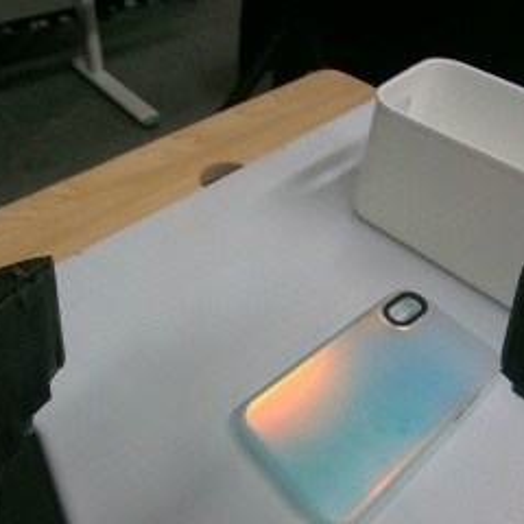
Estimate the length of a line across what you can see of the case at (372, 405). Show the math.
Real size ~ 7.5 cm
Endpoints: (317, 349), (420, 453)
Size in pixels = sqrt((420 - 317)**2 + (453 - 349)**2) = 146 px
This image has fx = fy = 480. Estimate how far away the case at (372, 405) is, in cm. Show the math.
Distance from the camera = focal length * real size / size in pixels = 480 * 7.5 / 146 = 24.7 cm
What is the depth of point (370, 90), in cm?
53.8
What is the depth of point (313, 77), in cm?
54.8
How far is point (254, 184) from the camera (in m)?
0.376
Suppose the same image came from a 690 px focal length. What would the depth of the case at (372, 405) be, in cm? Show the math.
Distance from the camera = focal length * real size / size in pixels = 690 * 7.5 / 146 = 35.4 cm
